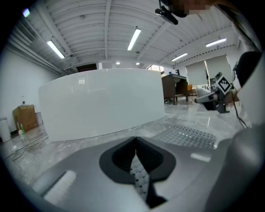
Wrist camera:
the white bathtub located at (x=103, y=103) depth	46.9 centimeters
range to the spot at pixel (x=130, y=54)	302.2 centimeters
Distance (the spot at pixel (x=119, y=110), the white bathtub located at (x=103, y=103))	13.5 centimeters
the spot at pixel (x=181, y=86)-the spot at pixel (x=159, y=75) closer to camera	the spot at pixel (x=159, y=75)
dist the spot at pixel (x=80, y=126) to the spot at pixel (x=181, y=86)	246.8 centimeters
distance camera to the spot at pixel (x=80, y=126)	40.8 centimeters
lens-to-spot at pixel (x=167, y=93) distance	148.1 centimeters
